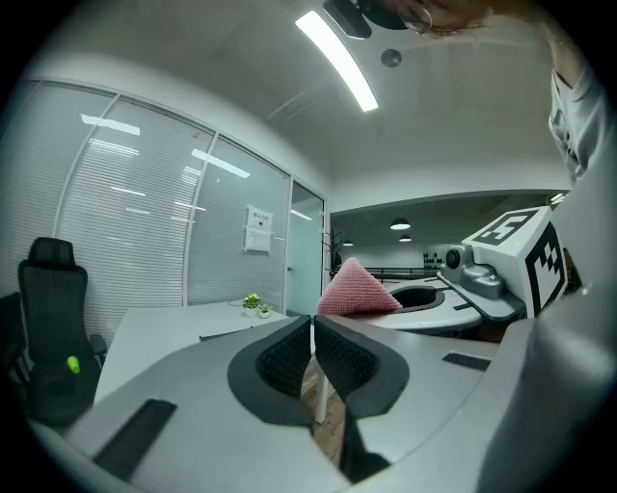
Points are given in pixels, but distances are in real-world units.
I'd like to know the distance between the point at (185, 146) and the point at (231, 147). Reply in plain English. The point at (185, 146) and the point at (231, 147) sit about 45.9 cm from each other.
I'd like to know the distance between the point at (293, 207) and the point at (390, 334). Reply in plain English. The point at (293, 207) and the point at (390, 334) sit about 204.7 cm from each other.
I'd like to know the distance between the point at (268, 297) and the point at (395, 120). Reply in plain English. The point at (268, 297) and the point at (395, 120) sit about 355.8 cm from each other.
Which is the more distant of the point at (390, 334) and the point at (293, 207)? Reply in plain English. Comparing the point at (390, 334) with the point at (293, 207), the object at greater depth is the point at (293, 207).
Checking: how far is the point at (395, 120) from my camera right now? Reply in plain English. The point at (395, 120) has a depth from the camera of 193.9 cm.
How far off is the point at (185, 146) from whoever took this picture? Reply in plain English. The estimated depth of the point at (185, 146) from the camera is 84.6 cm.
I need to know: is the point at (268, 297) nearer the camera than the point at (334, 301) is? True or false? False.
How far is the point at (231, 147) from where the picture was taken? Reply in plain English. Along the camera's viewing axis, the point at (231, 147) is 119.5 cm out.
